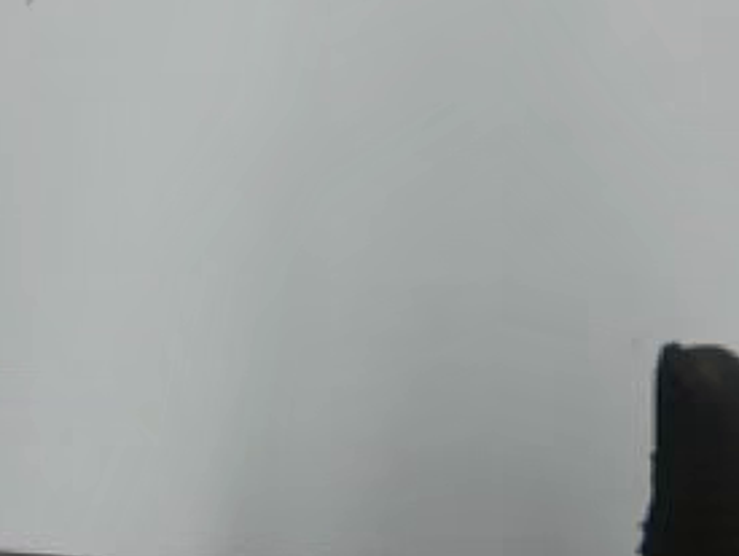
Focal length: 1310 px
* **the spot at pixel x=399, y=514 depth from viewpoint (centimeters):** 33.8
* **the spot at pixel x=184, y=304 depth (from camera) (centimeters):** 35.6
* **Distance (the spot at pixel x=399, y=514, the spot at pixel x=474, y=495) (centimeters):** 2.0
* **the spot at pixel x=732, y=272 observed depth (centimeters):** 37.5
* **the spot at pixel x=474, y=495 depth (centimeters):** 34.1
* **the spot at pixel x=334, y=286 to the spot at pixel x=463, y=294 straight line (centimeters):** 3.6
